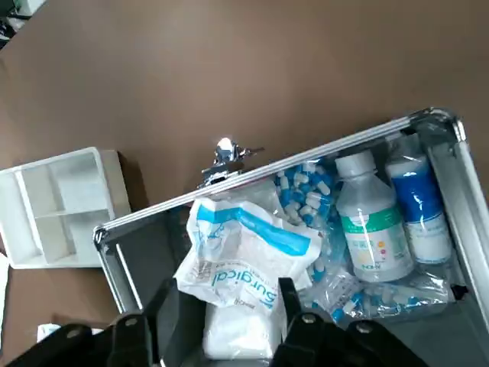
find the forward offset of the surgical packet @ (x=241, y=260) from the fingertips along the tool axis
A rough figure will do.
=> 2 in
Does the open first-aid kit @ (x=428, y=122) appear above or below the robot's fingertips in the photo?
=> above
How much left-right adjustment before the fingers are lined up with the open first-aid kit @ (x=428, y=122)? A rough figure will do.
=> 4 in to the right
